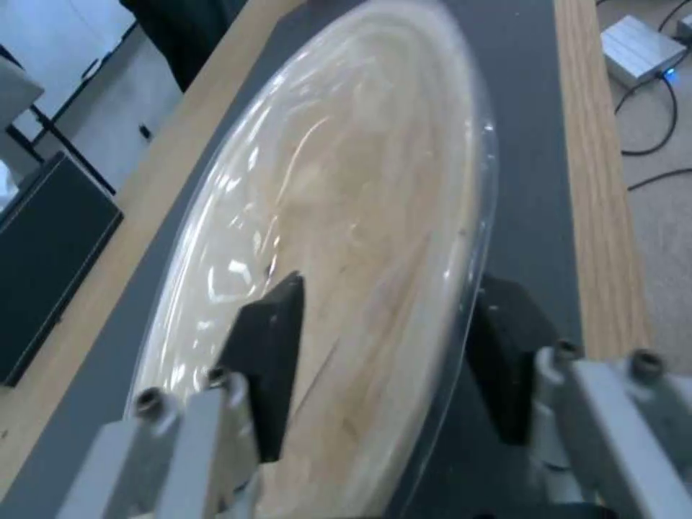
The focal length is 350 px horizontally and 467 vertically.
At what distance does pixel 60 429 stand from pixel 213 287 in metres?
0.214

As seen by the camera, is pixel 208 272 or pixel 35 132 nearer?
pixel 208 272

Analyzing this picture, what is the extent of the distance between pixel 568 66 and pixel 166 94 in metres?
3.031

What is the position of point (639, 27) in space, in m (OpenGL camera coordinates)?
(1.004, 0.605, -1.194)

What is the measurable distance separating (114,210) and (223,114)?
182 millimetres

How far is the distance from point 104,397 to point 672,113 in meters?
1.566

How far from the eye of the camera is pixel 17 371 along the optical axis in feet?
1.277

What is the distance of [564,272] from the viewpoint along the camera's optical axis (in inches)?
5.39

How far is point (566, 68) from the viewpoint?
0.192 meters

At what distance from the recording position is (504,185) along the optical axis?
6.81 inches

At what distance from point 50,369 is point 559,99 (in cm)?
48.6

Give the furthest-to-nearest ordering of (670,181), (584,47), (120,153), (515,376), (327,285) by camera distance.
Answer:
(120,153)
(670,181)
(584,47)
(327,285)
(515,376)

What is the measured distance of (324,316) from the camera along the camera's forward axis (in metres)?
0.161

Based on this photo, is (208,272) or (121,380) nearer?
(208,272)

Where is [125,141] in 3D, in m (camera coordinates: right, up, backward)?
(-1.605, 0.659, -2.514)

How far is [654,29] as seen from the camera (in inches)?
45.87

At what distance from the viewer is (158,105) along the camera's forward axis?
263.8 centimetres

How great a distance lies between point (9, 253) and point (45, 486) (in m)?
0.244

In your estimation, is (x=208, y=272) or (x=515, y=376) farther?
(x=208, y=272)

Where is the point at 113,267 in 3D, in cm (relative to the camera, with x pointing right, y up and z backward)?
(-28.2, -0.4, -42.0)

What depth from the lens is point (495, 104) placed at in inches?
8.05

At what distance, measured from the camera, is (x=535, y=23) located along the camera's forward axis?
0.221m

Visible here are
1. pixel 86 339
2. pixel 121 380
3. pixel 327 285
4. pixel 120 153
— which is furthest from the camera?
pixel 120 153
